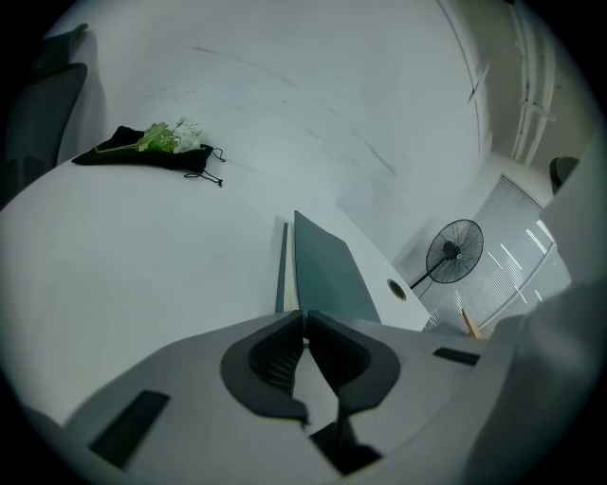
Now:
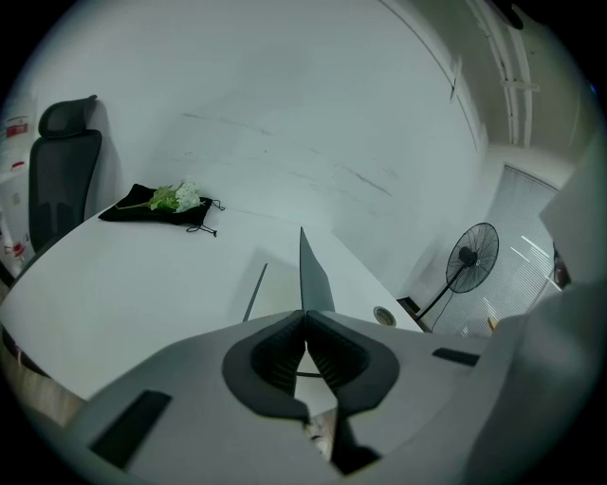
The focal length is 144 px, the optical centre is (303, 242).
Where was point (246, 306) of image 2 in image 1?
[273, 269]
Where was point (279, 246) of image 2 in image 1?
[292, 207]
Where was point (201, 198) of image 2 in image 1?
[201, 144]
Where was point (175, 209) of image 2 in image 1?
[172, 150]
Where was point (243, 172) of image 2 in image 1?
[253, 121]
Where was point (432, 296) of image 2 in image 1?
[411, 279]
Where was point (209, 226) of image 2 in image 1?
[212, 174]
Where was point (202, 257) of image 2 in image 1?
[207, 207]
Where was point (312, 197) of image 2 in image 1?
[323, 162]
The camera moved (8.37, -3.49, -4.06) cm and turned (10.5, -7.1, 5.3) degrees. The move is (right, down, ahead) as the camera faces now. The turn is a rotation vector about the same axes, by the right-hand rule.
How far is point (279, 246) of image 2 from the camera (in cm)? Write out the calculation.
Same point in image 1: (292, 207)
Lens distortion: small
Corrected for the turn = (292, 207) rotated by (-10.5, 7.1, -5.3) degrees = (308, 234)
Shift in x = 308 - 279 = 29 px
Pixels from centre = 308 - 303 = 5 px
Depth = (focal length * move right - pixels from centre * move ahead) / shift = (144 * 8.37 - 5 * (-4.06)) / 29 = (1205.28 - (-20.3)) / 29 = 1225.58 / 29 = 42.3 cm
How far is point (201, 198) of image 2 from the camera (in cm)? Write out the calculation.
Same point in image 1: (201, 144)
Lens distortion: too large to triangulate
Depth by eye ~ 45.7 cm
